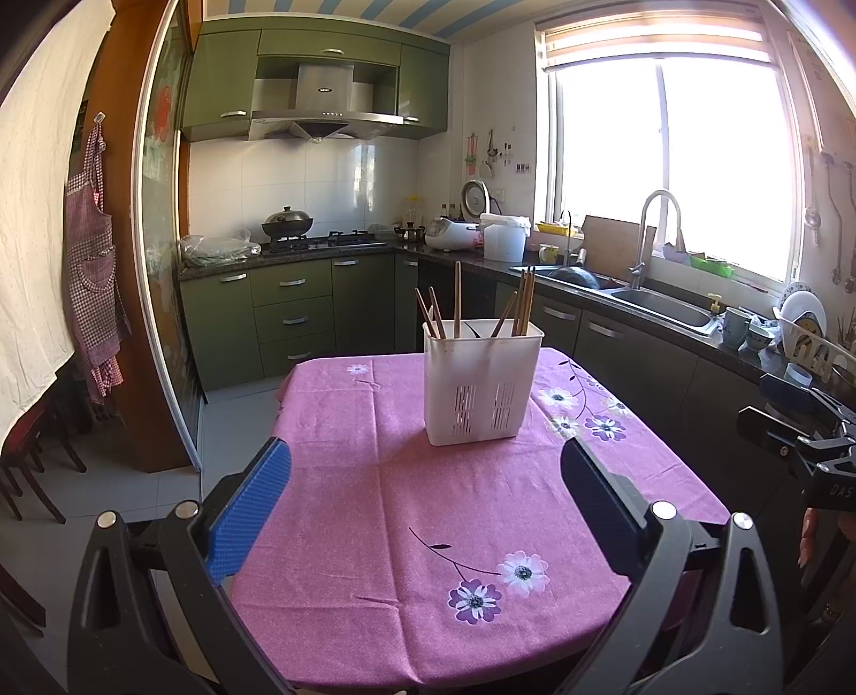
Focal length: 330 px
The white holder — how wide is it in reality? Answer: 139 mm
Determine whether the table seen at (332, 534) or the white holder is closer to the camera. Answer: the table
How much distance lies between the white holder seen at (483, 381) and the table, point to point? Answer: 248 mm
